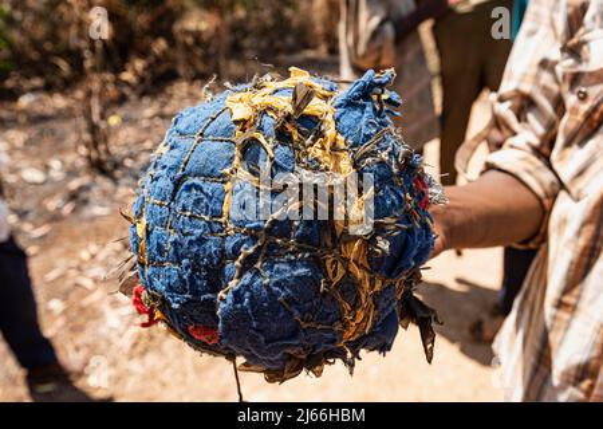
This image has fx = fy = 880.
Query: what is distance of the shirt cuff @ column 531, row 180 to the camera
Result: roughly 100.3 centimeters
